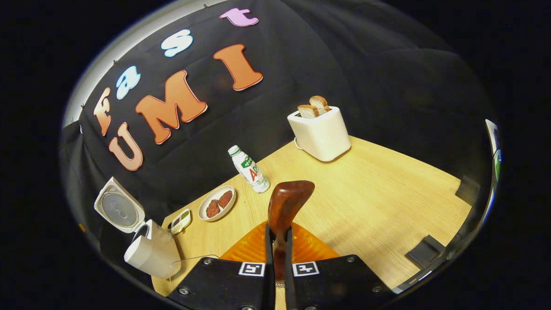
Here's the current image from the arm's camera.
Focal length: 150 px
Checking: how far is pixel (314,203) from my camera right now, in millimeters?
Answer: 336 millimeters
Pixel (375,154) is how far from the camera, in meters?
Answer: 0.356 meters
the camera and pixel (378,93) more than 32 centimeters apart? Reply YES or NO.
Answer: YES
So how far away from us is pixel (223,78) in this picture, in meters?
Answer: 0.610 meters
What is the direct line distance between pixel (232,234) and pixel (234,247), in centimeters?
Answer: 33.8 centimeters
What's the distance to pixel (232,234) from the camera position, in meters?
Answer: 0.363 meters
